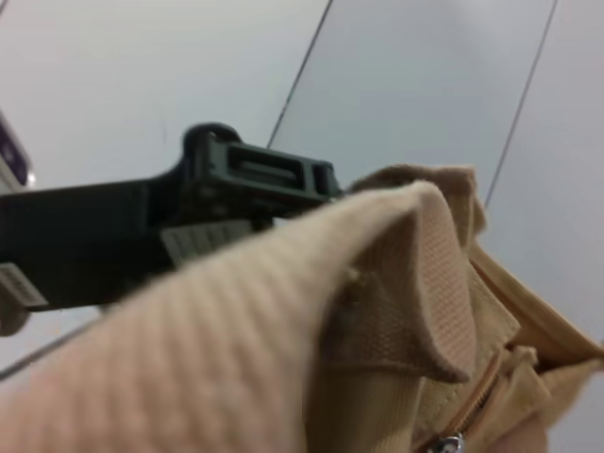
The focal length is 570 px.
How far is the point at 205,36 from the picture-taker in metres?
0.824

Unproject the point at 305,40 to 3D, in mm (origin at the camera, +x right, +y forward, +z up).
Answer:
(-5, 935, 306)

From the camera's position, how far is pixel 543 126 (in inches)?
24.38

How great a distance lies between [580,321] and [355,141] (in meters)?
0.382

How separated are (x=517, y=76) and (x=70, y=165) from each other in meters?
0.552

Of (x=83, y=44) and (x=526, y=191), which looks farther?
(x=83, y=44)

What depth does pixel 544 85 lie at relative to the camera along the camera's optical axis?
63.7 cm

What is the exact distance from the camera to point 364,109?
802 millimetres

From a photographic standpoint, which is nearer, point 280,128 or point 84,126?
point 84,126

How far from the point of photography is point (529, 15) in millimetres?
683

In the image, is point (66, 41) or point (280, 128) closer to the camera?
point (66, 41)

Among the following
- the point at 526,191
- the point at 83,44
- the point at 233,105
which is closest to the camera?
the point at 526,191

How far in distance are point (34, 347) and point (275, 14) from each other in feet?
1.937

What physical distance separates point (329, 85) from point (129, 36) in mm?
293

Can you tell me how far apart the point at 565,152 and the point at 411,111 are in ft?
0.702

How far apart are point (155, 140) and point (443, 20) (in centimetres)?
42.2

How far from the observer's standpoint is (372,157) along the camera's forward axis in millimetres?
757

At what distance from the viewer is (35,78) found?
26.78 inches

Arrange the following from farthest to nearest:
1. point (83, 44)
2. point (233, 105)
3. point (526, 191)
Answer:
point (233, 105)
point (83, 44)
point (526, 191)

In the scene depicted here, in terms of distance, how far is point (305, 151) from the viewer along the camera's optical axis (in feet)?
2.789

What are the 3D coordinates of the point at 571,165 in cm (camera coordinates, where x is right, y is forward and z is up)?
(26.6, 58.3, 6.3)

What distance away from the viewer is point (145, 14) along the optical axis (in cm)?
76.2

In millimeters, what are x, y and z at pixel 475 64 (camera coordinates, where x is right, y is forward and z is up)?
(205, 707, 201)
